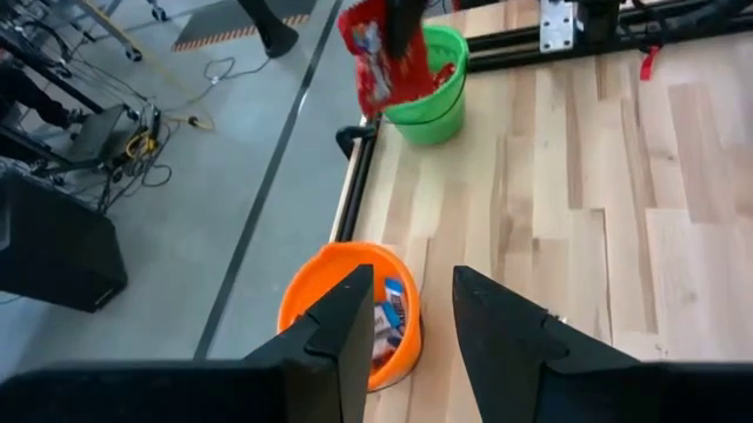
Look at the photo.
Question: The orange bucket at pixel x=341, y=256, relative to the gripper: left side or right side?
Answer: left

Question: Point the gripper at the red packet at pixel x=395, y=81: going by the camera picture, up or down?
Answer: up

